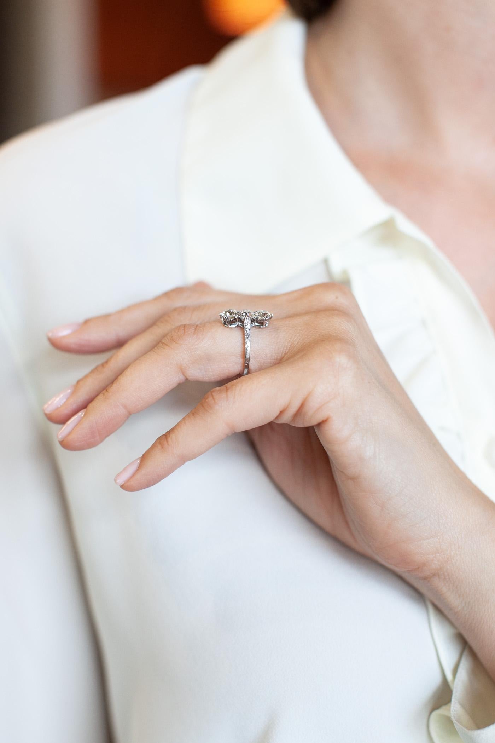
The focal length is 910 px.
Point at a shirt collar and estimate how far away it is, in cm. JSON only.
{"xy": [266, 168], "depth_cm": 32.4}
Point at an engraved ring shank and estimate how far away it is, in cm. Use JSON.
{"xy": [247, 345], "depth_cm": 24.8}
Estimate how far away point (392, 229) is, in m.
0.317
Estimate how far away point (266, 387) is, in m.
0.240
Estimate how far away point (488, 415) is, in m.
0.298
